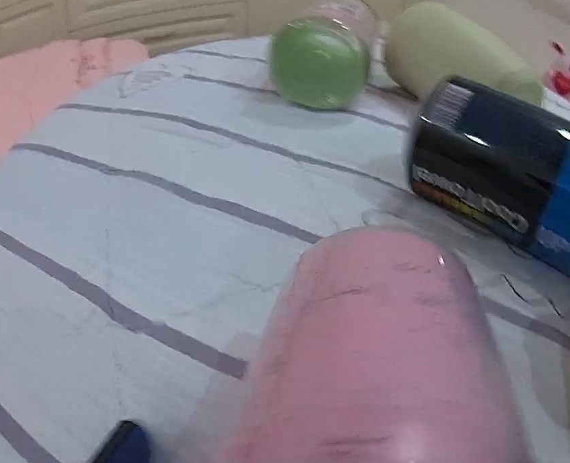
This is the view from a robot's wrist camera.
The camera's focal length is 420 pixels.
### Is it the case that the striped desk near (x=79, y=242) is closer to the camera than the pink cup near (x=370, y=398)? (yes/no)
no

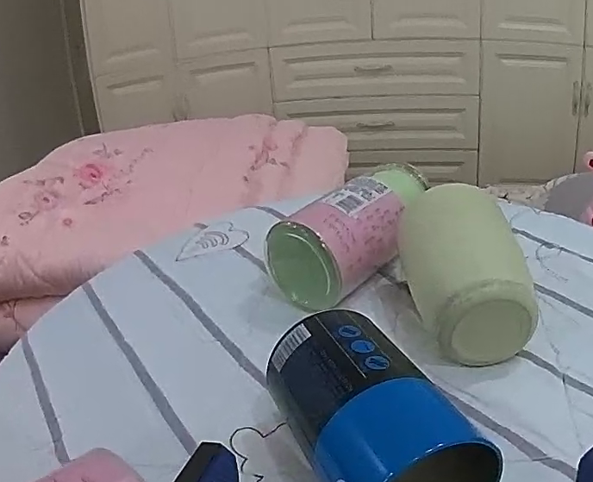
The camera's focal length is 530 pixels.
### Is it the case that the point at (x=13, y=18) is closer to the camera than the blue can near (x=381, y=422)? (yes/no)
no

